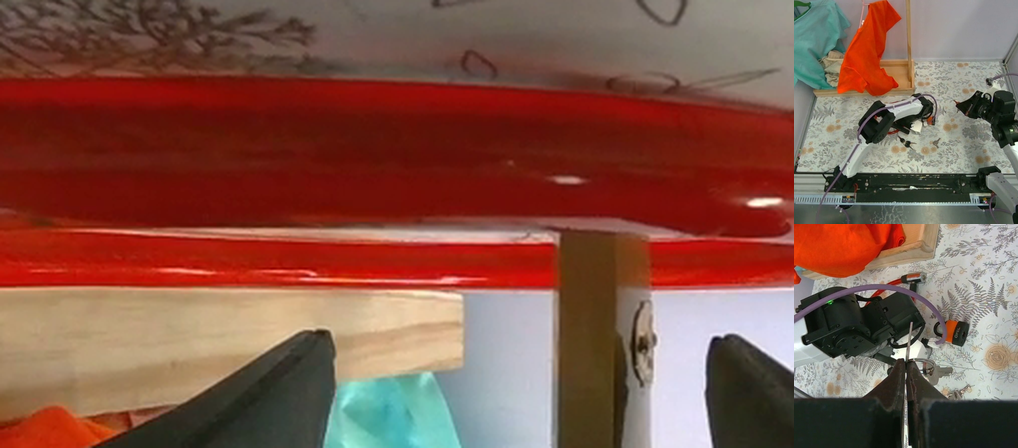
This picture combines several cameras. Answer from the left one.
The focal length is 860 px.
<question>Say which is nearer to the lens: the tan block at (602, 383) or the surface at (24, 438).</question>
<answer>The tan block at (602, 383) is closest.</answer>
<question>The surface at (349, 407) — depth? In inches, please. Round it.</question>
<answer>Its depth is about 22 in.</answer>
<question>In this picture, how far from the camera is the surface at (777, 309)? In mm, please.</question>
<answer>Approximately 547 mm.</answer>
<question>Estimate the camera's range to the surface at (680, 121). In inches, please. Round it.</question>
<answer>It's 3 in away.</answer>
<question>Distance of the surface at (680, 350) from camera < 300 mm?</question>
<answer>Nope.</answer>
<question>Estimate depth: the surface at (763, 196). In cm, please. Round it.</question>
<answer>Roughly 7 cm.</answer>
